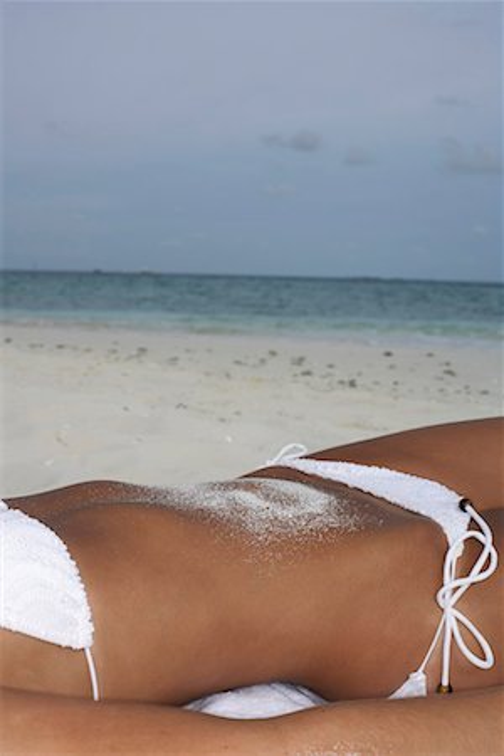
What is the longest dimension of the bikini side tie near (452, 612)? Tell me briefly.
Best guess, 0.16 meters.

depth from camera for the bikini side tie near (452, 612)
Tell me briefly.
Roughly 1.42 meters.

